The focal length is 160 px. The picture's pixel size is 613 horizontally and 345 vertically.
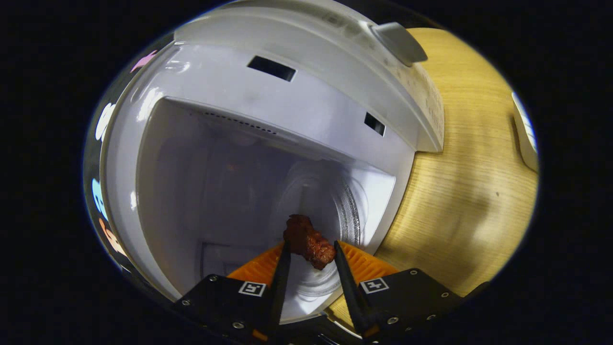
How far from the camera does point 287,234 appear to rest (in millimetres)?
145

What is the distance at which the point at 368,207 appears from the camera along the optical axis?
140 mm

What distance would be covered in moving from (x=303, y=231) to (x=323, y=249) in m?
0.029

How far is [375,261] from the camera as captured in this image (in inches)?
3.39

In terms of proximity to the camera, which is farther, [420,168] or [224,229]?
[224,229]

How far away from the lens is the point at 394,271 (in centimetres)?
6.7

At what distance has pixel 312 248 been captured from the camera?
12.2 cm

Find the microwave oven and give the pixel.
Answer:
(306, 96)

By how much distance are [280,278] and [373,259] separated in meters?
0.068

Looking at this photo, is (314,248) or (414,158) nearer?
(314,248)

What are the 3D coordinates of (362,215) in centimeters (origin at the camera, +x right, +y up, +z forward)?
(5.4, -4.5, 14.2)

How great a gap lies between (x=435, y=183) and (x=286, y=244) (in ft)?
0.549

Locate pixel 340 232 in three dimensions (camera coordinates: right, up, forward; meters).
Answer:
(0.035, -0.069, 0.151)

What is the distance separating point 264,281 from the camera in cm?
6.6

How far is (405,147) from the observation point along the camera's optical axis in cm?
12.8

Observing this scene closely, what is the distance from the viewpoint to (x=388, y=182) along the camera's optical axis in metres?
0.129

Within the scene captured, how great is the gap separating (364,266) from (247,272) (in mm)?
79

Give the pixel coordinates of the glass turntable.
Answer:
[335,201]

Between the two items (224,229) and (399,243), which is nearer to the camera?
(399,243)
